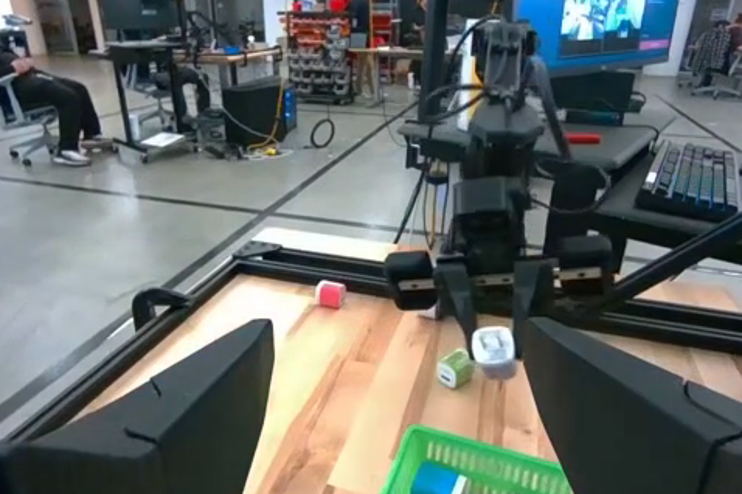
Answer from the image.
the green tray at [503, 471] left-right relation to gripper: Right.
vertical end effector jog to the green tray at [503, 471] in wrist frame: 0.248 meters down.
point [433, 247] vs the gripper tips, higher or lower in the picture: Higher.
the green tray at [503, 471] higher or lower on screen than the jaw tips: Lower.
